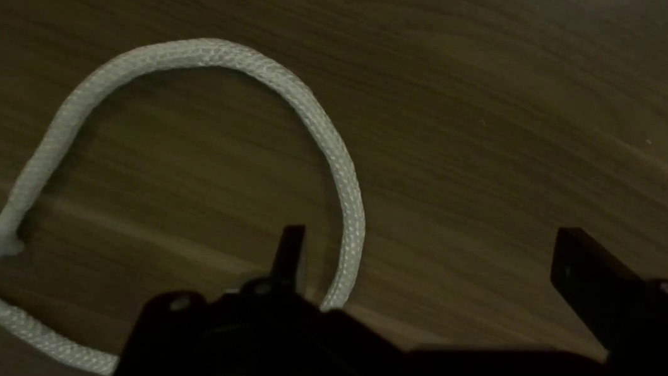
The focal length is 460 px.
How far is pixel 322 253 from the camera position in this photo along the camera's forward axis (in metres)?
0.299

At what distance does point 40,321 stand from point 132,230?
0.323 feet

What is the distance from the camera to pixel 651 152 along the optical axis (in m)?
0.276

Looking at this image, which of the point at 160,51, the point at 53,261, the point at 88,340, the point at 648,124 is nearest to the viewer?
the point at 160,51

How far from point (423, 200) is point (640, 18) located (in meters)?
0.154

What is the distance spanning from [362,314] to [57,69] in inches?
9.29

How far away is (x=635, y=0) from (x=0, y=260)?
0.404m

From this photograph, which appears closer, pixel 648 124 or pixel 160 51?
pixel 160 51

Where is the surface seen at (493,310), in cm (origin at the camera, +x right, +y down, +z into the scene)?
(11.0, 8.4, 31.9)

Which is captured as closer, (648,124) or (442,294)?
(648,124)

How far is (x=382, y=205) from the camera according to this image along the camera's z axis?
11.27 inches

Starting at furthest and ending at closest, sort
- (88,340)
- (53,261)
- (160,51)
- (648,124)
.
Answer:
(88,340), (53,261), (648,124), (160,51)

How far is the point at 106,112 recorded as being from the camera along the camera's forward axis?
264 mm

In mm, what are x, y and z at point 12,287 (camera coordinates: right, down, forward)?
(-209, 65, 308)

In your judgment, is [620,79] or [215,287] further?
[215,287]

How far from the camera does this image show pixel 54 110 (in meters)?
0.263

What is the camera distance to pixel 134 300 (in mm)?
312

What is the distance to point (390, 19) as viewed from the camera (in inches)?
9.65

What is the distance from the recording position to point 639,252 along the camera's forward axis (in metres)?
0.302

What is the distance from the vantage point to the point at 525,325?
324 mm

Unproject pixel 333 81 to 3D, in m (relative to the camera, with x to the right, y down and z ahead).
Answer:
(0.000, -0.059, 0.258)

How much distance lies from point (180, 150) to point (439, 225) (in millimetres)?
164

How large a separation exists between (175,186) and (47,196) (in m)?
0.078
